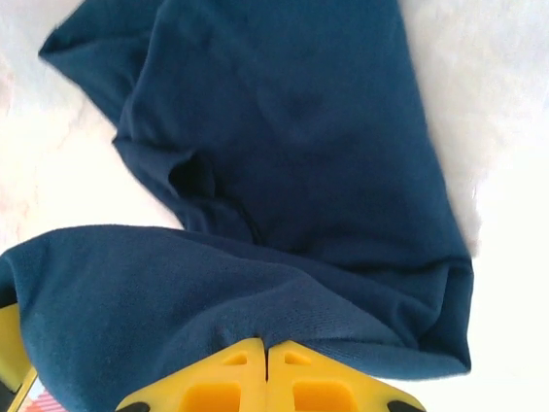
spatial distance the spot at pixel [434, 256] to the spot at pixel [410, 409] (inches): 6.2
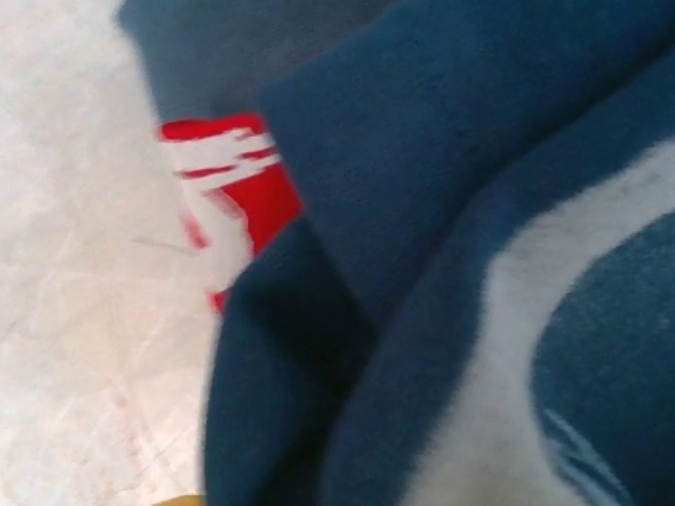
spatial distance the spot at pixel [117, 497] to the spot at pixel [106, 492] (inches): 0.1
